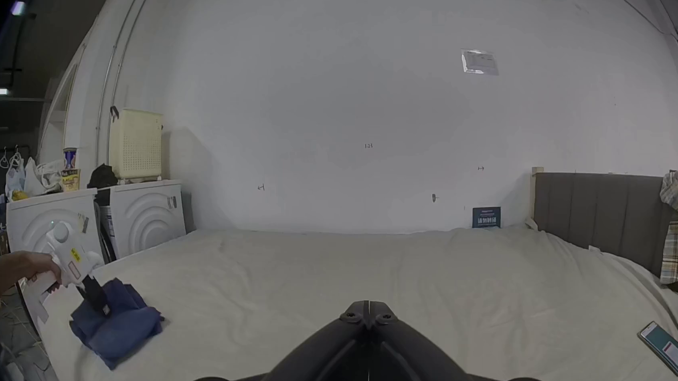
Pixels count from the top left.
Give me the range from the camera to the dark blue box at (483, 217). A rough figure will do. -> ~115 cm
